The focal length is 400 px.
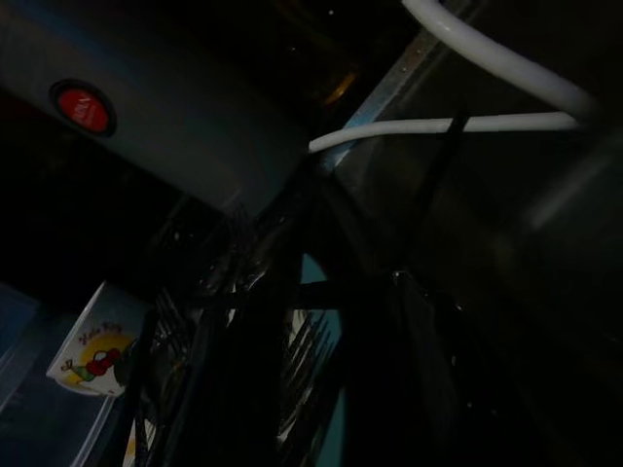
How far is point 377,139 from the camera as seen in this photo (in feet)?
1.096

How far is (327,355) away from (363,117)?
0.273 metres

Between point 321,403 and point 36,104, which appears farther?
point 36,104

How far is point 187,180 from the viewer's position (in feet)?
1.107

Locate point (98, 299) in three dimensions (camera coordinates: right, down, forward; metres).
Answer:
(-0.177, 0.059, 0.323)

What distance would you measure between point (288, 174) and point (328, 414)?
10.20 inches

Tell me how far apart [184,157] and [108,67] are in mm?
80

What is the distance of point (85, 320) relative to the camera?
12.23 inches

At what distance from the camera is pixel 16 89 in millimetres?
291

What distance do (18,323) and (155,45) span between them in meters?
0.295

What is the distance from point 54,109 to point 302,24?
8.17 inches

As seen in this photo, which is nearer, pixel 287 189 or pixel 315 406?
pixel 315 406

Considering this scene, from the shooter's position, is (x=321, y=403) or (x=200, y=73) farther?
(x=200, y=73)

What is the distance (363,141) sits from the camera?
343 millimetres

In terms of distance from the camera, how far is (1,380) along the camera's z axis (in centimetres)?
34.5

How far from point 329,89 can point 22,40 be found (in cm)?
23.4

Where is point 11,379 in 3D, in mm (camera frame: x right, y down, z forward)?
(-269, 135, 349)

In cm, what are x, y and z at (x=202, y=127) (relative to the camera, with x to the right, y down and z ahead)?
(-8.8, -7.8, 31.2)

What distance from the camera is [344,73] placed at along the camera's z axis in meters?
0.368

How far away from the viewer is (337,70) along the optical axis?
36.6 centimetres

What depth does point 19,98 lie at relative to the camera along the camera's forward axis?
301 millimetres

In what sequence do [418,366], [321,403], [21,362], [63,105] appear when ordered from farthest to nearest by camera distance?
1. [21,362]
2. [63,105]
3. [321,403]
4. [418,366]

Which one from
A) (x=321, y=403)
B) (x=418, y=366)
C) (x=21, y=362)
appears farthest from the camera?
(x=21, y=362)
